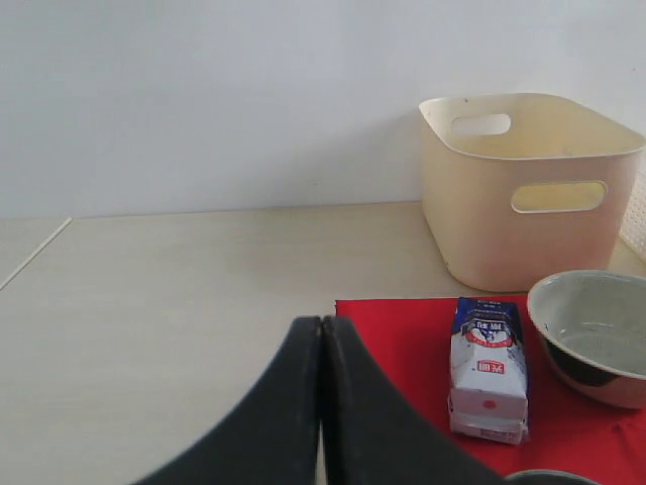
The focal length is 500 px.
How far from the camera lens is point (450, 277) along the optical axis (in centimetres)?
53.6

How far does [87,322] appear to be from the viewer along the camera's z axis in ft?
1.622

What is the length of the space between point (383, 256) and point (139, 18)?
16.00 inches

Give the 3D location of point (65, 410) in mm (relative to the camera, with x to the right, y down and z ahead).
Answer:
(-200, 148, 391)

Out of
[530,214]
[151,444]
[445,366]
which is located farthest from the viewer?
[530,214]

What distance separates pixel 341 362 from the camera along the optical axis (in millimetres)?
92

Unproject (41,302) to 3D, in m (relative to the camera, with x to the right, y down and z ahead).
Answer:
(-0.295, 0.087, 0.531)

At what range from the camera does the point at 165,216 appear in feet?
2.344

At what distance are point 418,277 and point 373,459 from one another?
1.595ft

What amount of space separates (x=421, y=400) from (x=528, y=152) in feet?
1.430

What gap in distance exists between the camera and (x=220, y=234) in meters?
0.655

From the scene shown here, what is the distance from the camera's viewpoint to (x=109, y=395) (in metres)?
0.403

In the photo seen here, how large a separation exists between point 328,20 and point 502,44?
220 millimetres

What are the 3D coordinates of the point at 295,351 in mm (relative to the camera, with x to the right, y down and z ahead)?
(-5, 25, 96)

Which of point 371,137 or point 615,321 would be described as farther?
point 371,137

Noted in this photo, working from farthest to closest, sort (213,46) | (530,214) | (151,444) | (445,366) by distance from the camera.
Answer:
(213,46) → (530,214) → (445,366) → (151,444)

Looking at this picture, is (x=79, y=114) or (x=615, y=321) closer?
(x=615, y=321)

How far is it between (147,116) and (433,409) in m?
0.505

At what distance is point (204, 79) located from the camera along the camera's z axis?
636 mm

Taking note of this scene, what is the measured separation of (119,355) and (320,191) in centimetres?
35.8

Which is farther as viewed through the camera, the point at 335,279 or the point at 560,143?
the point at 560,143

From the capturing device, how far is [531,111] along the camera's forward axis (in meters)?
0.665

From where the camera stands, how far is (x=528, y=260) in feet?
1.631
